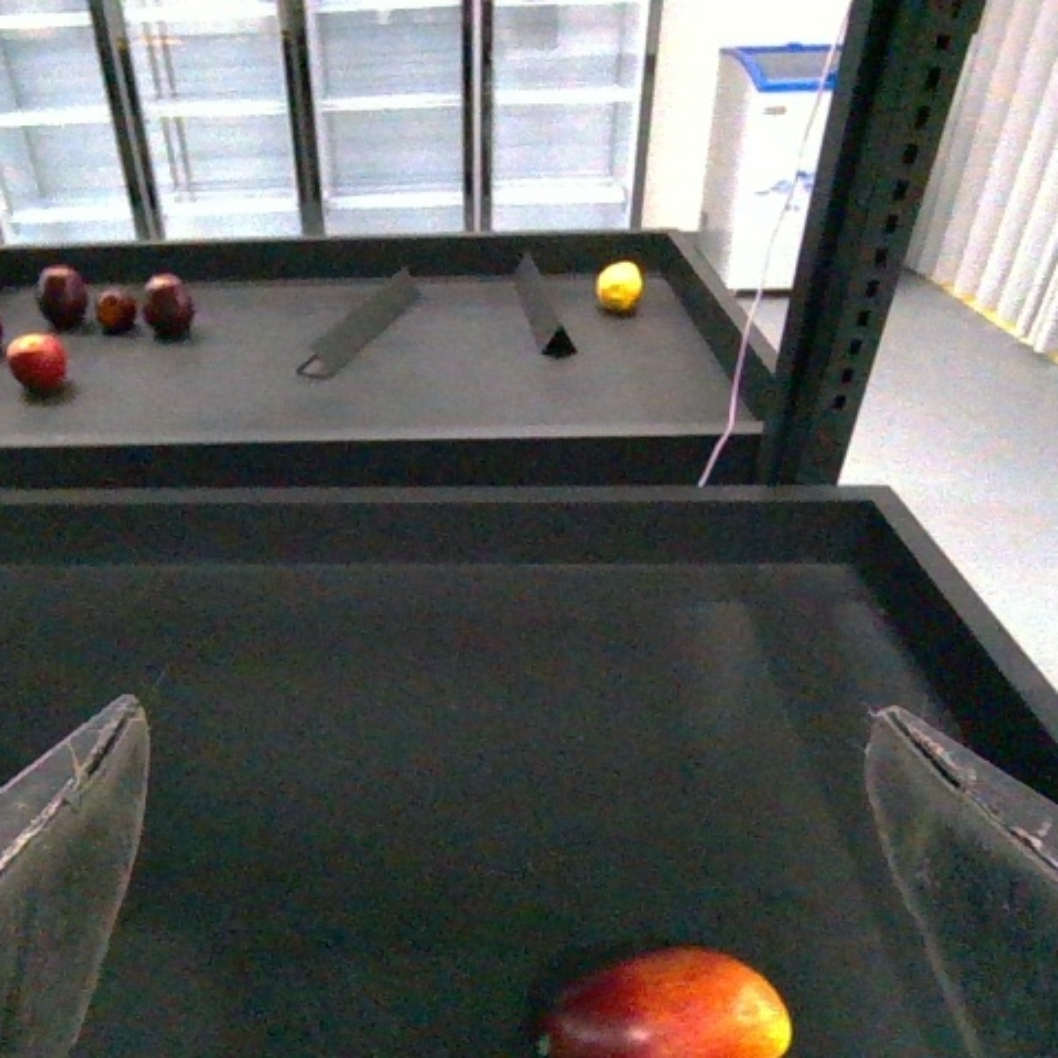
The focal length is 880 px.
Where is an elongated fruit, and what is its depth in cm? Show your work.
Pixel: (666, 1008)
Endpoints: (556, 1001), (783, 1001)
Size in the image = 783 − 556 = 227 px
True size ≈ 11.1 cm
Distance = focal length × true size ÷ size in the image = 880 × 11.1 ÷ 227 = 43.0 cm
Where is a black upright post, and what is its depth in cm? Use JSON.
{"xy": [854, 245], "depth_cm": 66.3}
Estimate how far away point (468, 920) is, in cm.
50.8
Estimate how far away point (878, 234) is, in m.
0.65
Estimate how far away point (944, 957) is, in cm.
8.5
